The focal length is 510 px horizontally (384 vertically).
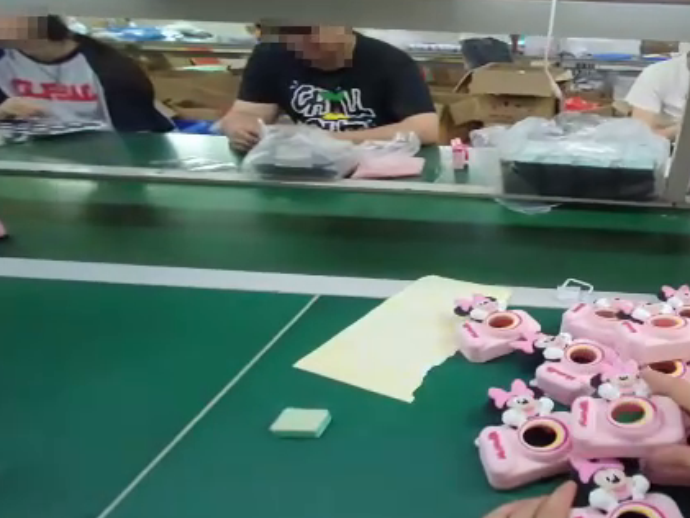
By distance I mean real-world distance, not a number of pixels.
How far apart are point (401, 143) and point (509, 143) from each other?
11.17 inches

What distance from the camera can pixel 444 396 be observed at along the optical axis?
21.10 inches

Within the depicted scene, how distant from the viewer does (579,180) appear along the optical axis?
92.8 cm

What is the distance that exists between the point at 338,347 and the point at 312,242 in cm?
83.0

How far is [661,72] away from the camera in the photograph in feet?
4.258

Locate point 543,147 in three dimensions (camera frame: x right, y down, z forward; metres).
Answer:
(0.380, -0.304, 0.984)

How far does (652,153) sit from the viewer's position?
35.07 inches

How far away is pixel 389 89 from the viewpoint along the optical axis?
156.4 centimetres

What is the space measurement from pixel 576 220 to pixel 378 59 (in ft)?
3.061

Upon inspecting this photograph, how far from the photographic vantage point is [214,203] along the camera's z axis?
158.9 centimetres

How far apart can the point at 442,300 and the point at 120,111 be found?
6.254 ft

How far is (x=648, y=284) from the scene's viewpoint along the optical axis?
0.879 metres

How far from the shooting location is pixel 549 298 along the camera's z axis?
0.653 metres

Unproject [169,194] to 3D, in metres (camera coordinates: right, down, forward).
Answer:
(-0.429, -0.234, 1.693)

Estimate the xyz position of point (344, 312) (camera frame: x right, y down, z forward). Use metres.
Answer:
(0.004, 0.093, 0.735)

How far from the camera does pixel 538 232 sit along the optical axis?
0.991 meters
